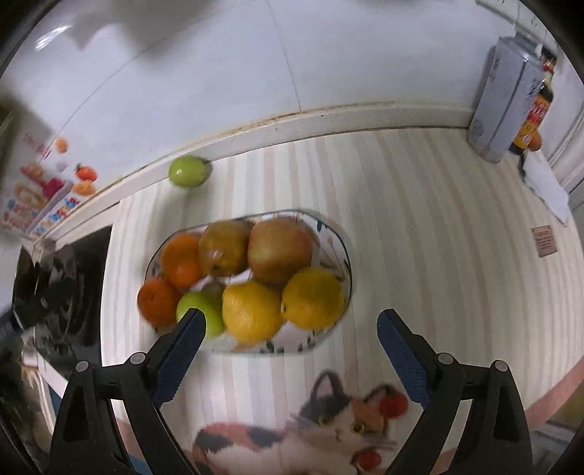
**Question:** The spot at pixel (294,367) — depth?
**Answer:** ~22.8 cm

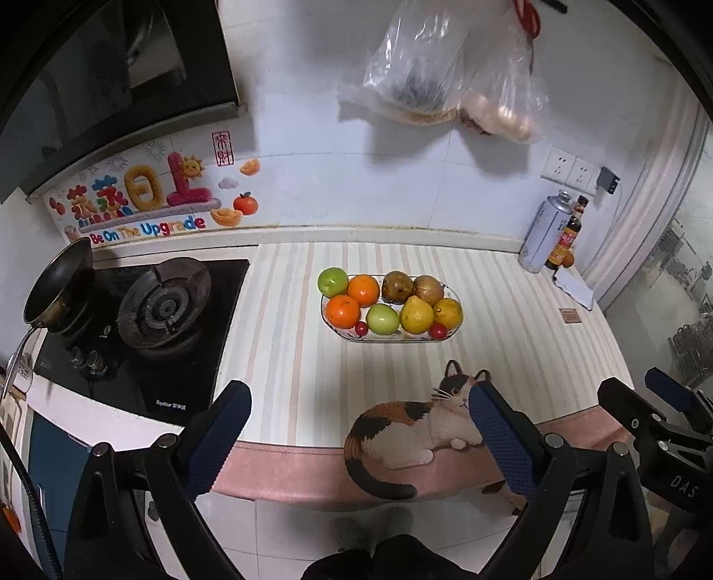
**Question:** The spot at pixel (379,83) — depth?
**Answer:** ~27.9 cm

